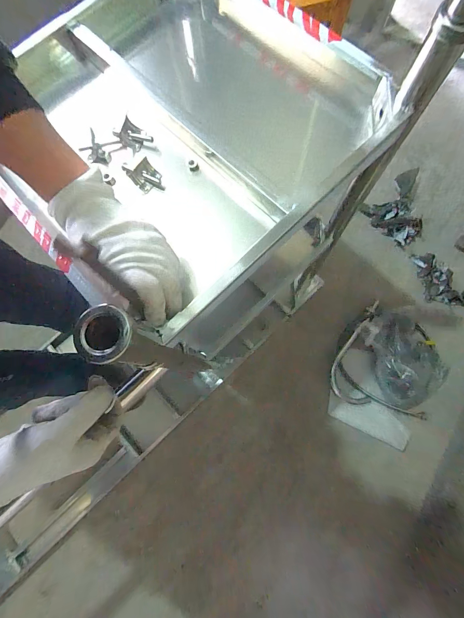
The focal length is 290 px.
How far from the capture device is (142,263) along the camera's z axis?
0.249 m

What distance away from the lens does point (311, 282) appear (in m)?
0.952

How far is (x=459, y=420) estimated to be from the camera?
889 millimetres

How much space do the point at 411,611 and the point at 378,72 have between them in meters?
1.191

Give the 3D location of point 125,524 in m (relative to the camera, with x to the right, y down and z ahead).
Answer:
(-0.310, 0.629, 0.841)

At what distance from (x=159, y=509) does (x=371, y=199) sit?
1250 millimetres

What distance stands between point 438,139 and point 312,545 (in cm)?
148.3

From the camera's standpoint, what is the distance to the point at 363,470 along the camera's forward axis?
91.9 cm

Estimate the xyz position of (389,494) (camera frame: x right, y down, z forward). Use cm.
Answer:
(48.7, 57.6, 89.4)

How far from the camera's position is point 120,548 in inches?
32.57

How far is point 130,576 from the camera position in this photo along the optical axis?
2.695 ft

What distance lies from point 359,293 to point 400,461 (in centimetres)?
53.6

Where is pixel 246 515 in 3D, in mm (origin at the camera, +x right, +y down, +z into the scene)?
(43, 597, 833)

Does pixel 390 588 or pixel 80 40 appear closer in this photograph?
pixel 80 40

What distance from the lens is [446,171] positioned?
106.1 centimetres

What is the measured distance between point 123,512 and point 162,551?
0.507 feet

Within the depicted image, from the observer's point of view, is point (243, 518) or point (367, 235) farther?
point (367, 235)

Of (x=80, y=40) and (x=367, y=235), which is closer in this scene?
(x=80, y=40)

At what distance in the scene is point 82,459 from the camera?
250 millimetres

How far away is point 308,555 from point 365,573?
0.179 metres

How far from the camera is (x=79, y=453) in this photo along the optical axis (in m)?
0.247

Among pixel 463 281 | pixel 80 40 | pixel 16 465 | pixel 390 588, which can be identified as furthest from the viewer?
pixel 463 281

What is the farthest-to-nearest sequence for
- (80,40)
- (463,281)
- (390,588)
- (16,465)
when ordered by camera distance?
(463,281) > (390,588) > (80,40) > (16,465)
